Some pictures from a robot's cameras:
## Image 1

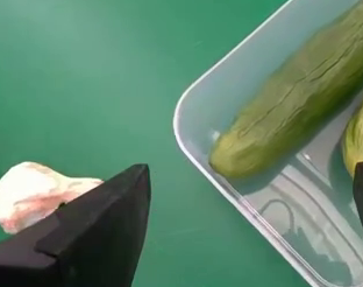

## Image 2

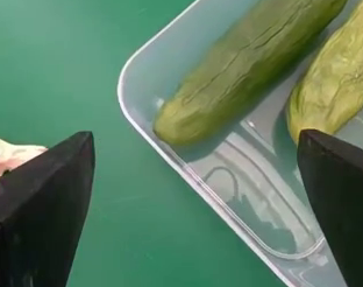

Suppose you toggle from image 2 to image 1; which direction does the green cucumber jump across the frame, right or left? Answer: Right.
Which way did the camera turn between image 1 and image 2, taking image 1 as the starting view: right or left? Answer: Right.
